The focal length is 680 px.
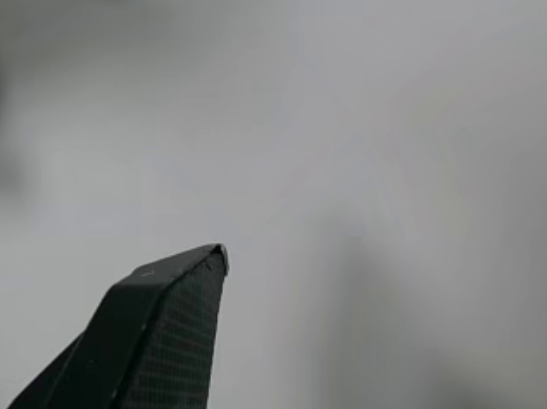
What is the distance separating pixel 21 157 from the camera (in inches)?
8.81

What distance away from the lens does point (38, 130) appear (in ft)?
0.752

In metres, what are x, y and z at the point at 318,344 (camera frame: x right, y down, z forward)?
(0.009, 0.029, 0.140)

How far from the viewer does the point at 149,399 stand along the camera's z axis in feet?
0.232

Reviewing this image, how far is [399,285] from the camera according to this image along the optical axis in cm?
14.3

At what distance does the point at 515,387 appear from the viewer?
0.123 meters

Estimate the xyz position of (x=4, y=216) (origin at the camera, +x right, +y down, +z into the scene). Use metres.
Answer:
(-0.079, 0.004, 0.210)

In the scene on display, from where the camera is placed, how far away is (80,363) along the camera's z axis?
0.070 m

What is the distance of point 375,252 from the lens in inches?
5.90

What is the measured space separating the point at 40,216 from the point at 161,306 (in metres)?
0.137

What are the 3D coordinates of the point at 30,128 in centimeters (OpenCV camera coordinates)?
(-7.9, -2.5, 23.2)

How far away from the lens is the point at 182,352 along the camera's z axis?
82 millimetres

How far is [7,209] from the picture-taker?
212 mm
